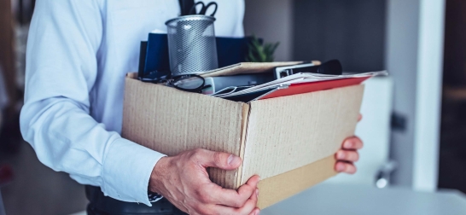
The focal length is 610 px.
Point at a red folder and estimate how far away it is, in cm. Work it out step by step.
Location: (314, 87)
Edge pixels: (259, 99), (369, 77)
Apparent span = √((369 - 259)² + (99 - 77)²) = 112 px
True span ≈ 19.0 cm
Distance from the camera = focal length × true span / apparent span = 610 × 19.0 / 112 = 103.5 cm
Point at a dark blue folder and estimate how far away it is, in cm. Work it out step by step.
Location: (223, 52)
Edge pixels: (146, 54), (247, 49)
Apparent span = √((247 - 146)² + (54 - 49)²) = 101 px
True span ≈ 18.9 cm
Distance from the camera = focal length × true span / apparent span = 610 × 18.9 / 101 = 114.1 cm
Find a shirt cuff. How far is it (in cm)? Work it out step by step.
Location: (128, 171)
Edge pixels: (125, 200), (132, 142)
Apparent span = √((132 - 125)² + (200 - 142)²) = 58 px
True span ≈ 10.2 cm
Distance from the camera = focal length × true span / apparent span = 610 × 10.2 / 58 = 107.3 cm
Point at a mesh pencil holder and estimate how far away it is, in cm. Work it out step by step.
Location: (191, 44)
Edge pixels: (190, 15), (193, 73)
Apparent span = √((193 - 190)² + (73 - 15)²) = 58 px
True span ≈ 10.3 cm
Distance from the camera = focal length × true span / apparent span = 610 × 10.3 / 58 = 108.3 cm
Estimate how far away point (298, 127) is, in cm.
105.1
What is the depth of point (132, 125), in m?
1.121
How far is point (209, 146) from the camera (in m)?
0.988
